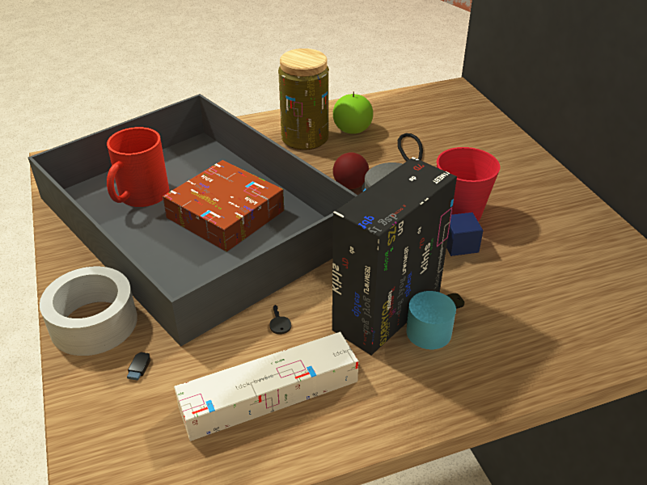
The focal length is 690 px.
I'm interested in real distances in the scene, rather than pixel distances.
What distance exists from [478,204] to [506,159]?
203mm

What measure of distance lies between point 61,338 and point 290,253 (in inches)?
11.51

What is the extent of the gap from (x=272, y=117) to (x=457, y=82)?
0.383 metres

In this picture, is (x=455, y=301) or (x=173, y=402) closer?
(x=173, y=402)

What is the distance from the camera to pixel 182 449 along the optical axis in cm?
71.6

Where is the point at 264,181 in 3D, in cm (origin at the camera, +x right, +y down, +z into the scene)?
(-8.8, -9.0, 101.4)

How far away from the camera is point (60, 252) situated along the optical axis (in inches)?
37.70

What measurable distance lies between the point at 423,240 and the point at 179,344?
1.040 ft

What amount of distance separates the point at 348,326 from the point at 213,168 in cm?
36.8

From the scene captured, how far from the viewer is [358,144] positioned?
3.858ft

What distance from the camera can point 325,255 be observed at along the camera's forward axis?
3.058 feet

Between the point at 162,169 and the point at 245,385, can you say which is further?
the point at 162,169

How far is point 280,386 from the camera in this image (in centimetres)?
73.2

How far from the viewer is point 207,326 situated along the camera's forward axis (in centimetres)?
83.9

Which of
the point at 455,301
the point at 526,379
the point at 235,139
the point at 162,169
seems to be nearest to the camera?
the point at 526,379

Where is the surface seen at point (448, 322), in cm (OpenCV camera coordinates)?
(14.5, 9.3, 79.8)

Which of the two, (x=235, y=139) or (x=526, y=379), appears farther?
(x=235, y=139)

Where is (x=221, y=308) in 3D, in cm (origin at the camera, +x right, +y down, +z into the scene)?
(-12.5, 8.1, 84.0)

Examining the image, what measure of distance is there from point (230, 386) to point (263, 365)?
44 millimetres

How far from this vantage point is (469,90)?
4.356 feet

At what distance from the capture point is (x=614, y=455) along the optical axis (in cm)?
117.5

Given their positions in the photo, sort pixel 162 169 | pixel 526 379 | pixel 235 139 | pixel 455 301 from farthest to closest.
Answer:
1. pixel 235 139
2. pixel 162 169
3. pixel 455 301
4. pixel 526 379

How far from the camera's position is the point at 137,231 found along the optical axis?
3.243ft
